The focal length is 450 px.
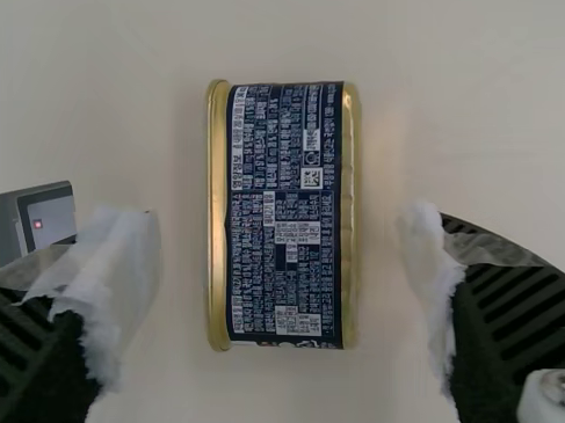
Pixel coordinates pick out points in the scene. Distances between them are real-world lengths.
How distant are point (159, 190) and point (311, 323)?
0.108m

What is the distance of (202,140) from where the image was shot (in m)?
0.225

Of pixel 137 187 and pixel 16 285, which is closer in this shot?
pixel 16 285

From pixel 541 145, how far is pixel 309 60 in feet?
0.365

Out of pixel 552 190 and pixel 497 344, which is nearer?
pixel 497 344

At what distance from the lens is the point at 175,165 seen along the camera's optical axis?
228 millimetres

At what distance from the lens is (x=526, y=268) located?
0.094 meters

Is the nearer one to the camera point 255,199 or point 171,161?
point 255,199

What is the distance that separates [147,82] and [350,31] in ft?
0.339

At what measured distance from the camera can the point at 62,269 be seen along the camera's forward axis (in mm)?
103

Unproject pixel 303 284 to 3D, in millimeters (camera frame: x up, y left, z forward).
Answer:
(-27, -8, 167)

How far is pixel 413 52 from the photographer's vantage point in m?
0.203

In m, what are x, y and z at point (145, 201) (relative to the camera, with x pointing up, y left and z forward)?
(0.005, 0.068, 0.231)

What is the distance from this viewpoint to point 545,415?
61 millimetres

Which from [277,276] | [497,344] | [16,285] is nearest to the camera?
[497,344]

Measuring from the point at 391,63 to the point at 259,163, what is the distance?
3.30 inches

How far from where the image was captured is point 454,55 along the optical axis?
0.199 m

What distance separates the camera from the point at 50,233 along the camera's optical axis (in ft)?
0.797

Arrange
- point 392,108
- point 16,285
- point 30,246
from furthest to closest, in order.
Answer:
point 30,246, point 392,108, point 16,285

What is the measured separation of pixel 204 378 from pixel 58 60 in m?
0.180

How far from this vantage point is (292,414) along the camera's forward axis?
0.695ft

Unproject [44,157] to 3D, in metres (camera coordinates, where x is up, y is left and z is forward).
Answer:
(0.028, 0.125, 0.245)

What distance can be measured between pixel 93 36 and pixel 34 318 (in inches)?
7.54
